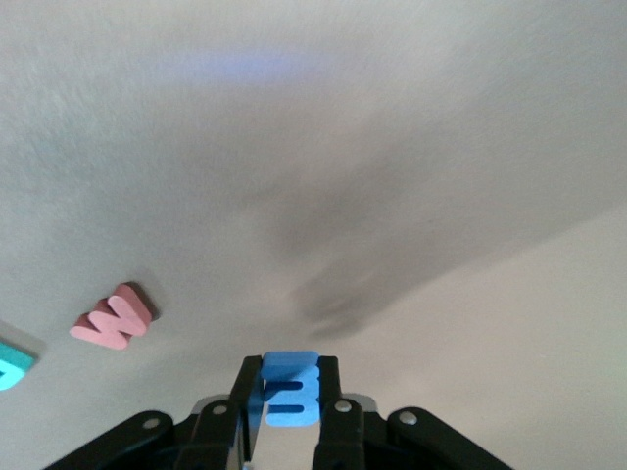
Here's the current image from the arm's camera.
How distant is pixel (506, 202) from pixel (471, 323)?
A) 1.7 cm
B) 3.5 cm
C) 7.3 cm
C
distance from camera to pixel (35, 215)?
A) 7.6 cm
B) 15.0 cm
B
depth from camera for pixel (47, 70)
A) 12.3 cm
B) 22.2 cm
A
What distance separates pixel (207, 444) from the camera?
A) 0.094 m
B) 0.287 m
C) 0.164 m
A
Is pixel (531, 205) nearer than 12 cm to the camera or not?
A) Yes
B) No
B
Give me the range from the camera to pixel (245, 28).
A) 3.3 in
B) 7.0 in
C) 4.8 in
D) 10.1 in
C
